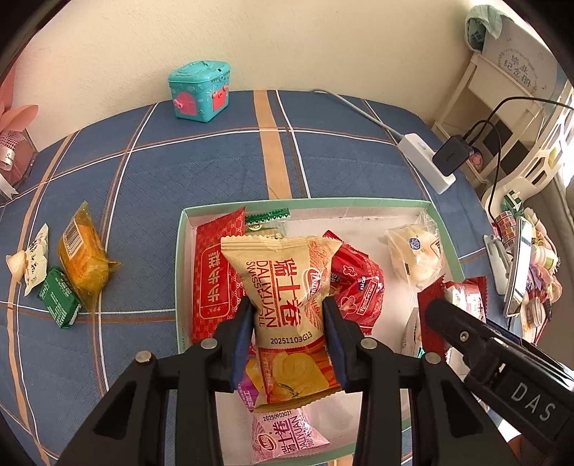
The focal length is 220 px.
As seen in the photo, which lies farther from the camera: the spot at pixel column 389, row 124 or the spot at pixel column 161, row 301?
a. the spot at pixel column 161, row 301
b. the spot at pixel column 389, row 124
b
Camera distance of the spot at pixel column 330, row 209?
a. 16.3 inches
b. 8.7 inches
b
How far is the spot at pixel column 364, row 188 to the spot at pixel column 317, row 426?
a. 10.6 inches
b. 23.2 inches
a
